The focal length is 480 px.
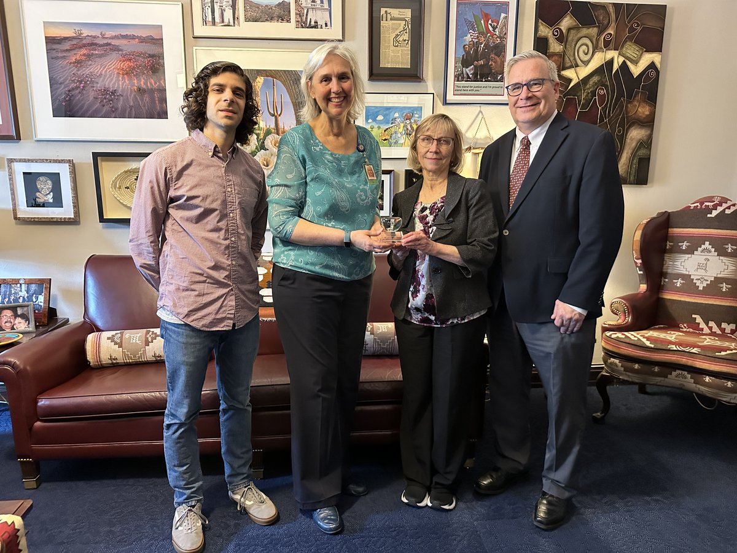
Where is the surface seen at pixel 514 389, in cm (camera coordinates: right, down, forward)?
(61, 47, 200)

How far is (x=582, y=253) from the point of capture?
5.54 feet

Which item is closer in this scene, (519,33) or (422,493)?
(422,493)

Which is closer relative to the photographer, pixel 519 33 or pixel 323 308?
pixel 323 308

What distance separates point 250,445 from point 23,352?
107cm

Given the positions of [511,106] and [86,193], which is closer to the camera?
[511,106]

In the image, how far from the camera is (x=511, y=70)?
178 centimetres

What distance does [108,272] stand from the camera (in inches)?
102

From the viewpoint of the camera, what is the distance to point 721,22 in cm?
294

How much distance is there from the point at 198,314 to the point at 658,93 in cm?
304

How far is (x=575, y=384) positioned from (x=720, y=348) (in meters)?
1.11

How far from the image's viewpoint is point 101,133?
8.83 ft

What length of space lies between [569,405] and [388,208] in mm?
1576

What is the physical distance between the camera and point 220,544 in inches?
68.4

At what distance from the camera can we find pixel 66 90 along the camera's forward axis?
8.65 ft

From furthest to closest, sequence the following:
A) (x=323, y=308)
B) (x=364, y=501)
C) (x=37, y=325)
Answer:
(x=37, y=325) > (x=364, y=501) > (x=323, y=308)

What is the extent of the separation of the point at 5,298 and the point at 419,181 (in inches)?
93.3

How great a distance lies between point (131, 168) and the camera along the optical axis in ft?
9.02

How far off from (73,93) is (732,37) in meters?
3.93

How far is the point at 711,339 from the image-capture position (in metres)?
2.57

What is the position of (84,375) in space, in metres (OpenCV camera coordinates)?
(-1.34, 0.46, 2.25)

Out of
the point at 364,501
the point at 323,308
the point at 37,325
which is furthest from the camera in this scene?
the point at 37,325

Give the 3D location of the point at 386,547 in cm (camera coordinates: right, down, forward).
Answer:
(6, 97, 171)
